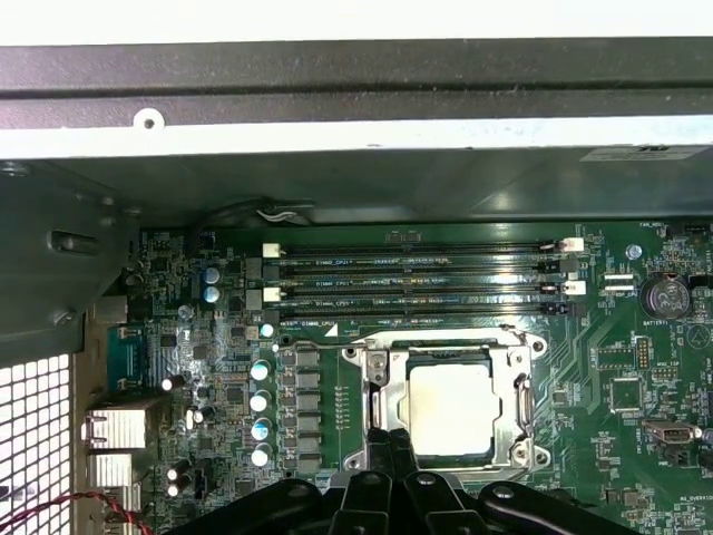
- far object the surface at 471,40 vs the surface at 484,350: The surface at 484,350.
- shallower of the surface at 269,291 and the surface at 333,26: The surface at 333,26.
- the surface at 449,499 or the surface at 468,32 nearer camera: The surface at 468,32.
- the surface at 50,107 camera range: 7 cm.
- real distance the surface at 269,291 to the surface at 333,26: 14 cm.
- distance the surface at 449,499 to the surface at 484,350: 13 cm.
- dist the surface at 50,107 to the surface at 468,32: 7 cm.
